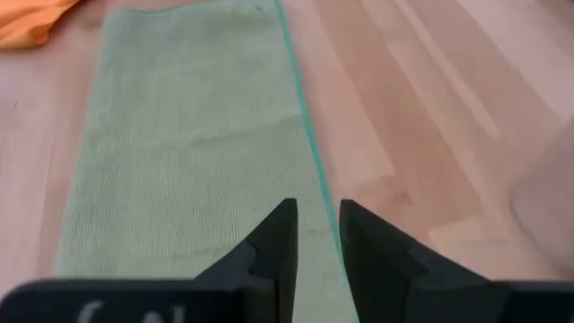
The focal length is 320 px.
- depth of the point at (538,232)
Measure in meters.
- 0.214 m from the camera.
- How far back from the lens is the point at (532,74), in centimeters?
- That's 27.9 cm.
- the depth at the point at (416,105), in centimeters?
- Its depth is about 27.5 cm.
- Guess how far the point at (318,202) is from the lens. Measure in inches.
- I'd estimate 9.5 in.
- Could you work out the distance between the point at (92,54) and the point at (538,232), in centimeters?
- About 44.0 cm apart.
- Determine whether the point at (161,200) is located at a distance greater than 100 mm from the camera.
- yes
